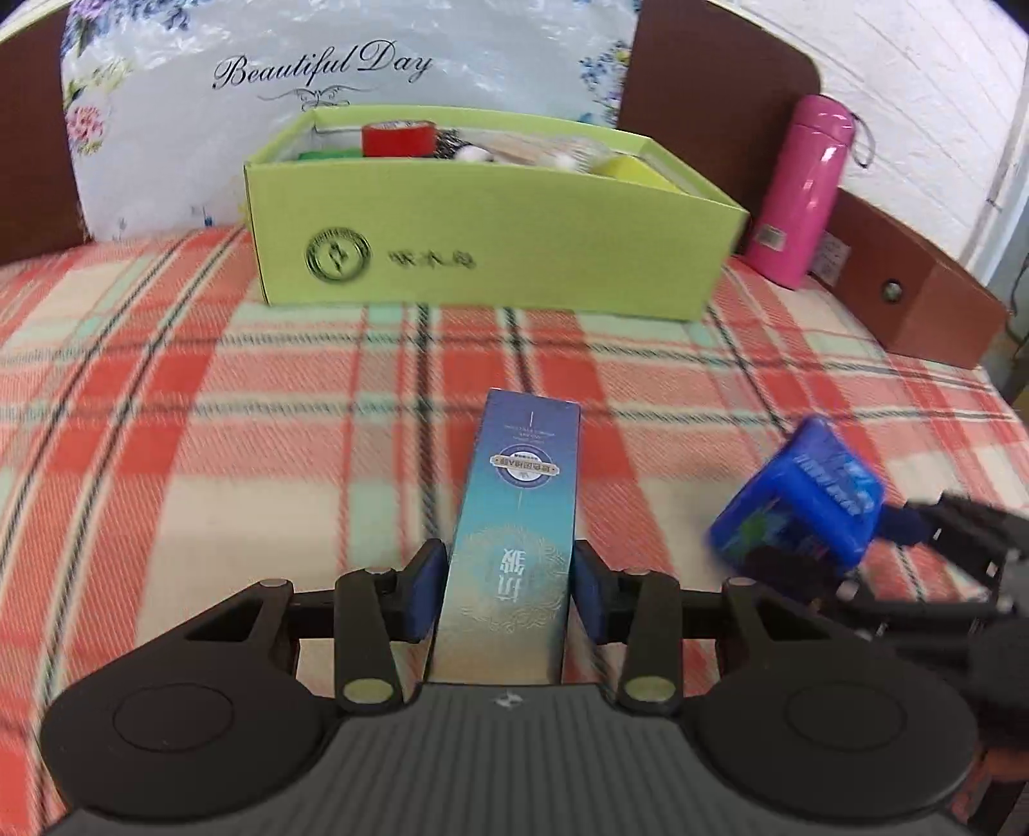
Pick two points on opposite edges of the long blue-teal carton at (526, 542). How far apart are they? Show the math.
Real size ≈ 3.3 cm
Edges: (454, 534), (572, 548)
Size in the image = √((572 − 454)² + (548 − 534)²) = 119 px
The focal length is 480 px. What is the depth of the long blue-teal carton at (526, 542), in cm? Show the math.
Distance from the camera = focal length × real size / size in the image = 480 × 3.3 / 119 = 13.3 cm
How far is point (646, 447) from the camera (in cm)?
22.3
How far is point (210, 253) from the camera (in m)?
0.283
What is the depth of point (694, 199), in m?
0.228
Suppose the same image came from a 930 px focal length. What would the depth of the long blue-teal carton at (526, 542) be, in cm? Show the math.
Distance from the camera = focal length × real size / size in the image = 930 × 3.3 / 119 = 25.8 cm
